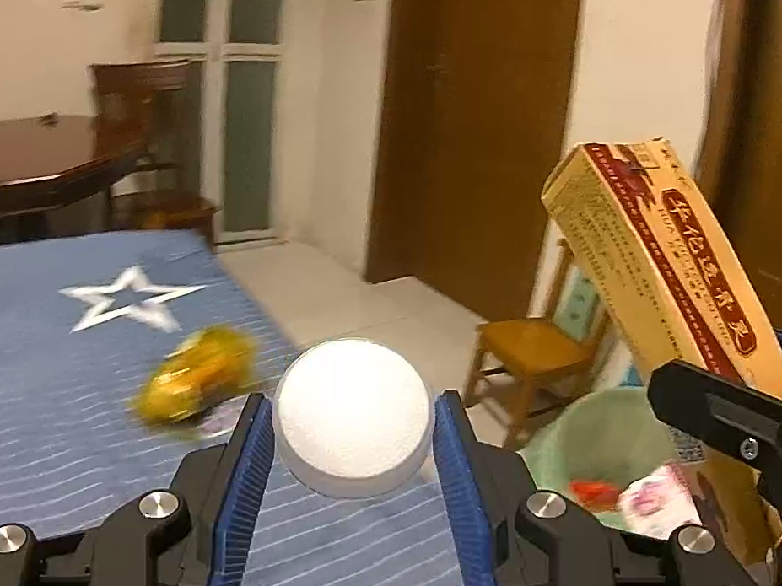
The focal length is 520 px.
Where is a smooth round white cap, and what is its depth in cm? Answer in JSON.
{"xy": [352, 428], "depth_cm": 10.2}
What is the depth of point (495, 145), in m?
1.850
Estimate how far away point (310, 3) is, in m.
2.260
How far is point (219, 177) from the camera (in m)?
2.449
